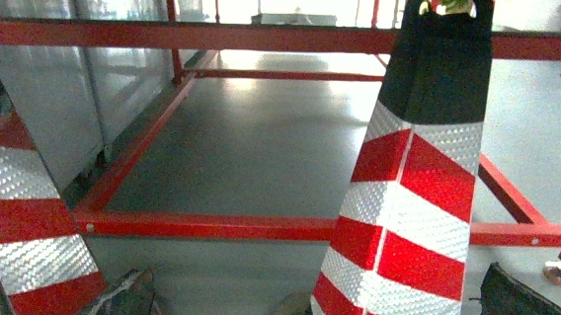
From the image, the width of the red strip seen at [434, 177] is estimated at 56 mm.
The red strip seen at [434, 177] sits 482 mm from the camera.
